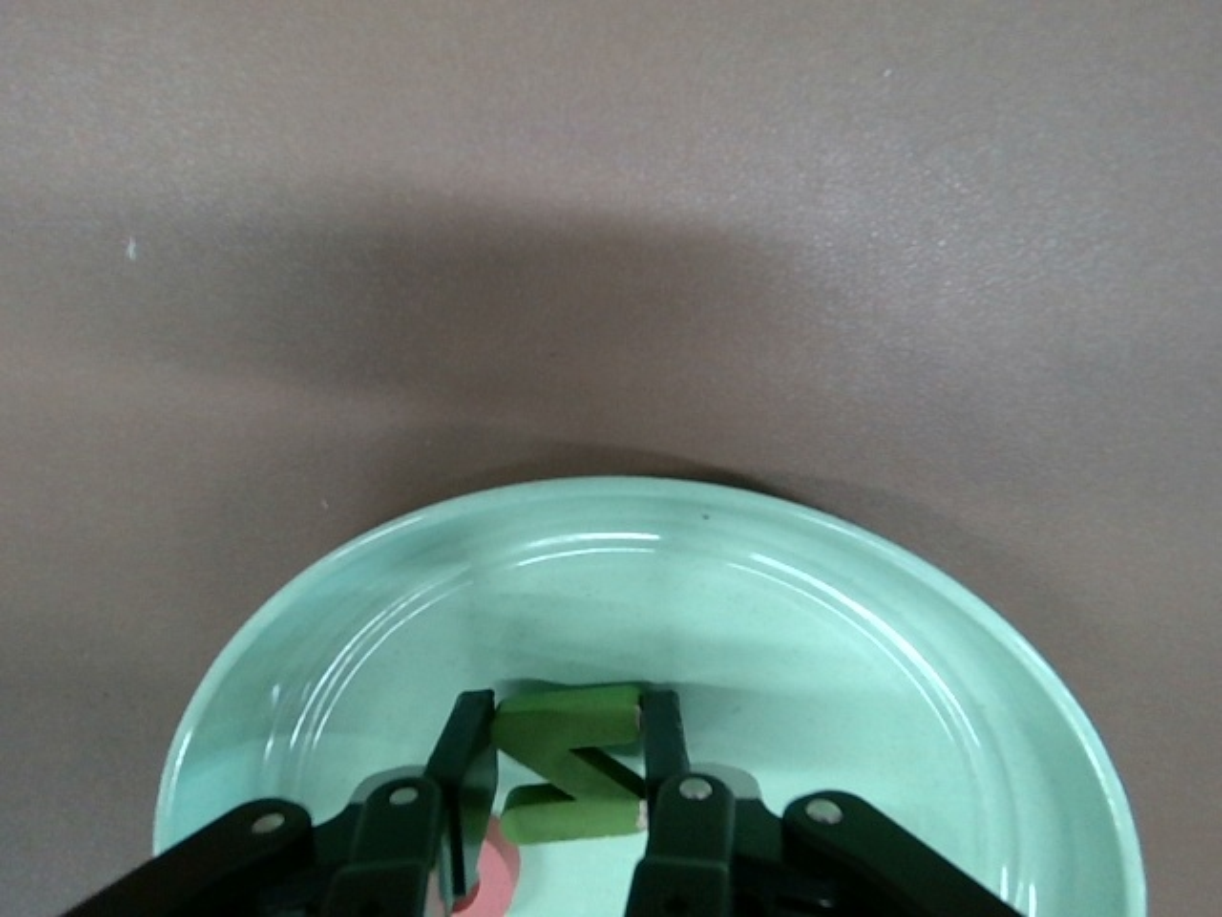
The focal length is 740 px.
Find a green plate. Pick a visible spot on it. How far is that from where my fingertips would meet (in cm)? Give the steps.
Where the fingertips would meet: at (566, 730), depth ≈ 16.4 cm
Green plate: at (829, 663), depth ≈ 15.2 cm
Ahead = object depth - fingertip depth = 15.2 - 16.4 = -1.2 cm
Right of the fingertips ≈ 5.5 cm
Down from the fingertips ≈ -1.8 cm
Straight-line distance = √(ahead² + right² + down²) = √((-1.2)² + 5.5² + (-1.8)²) = 5.9 cm
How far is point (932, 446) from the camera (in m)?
0.144
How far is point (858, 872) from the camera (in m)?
0.095
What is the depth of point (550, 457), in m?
0.151
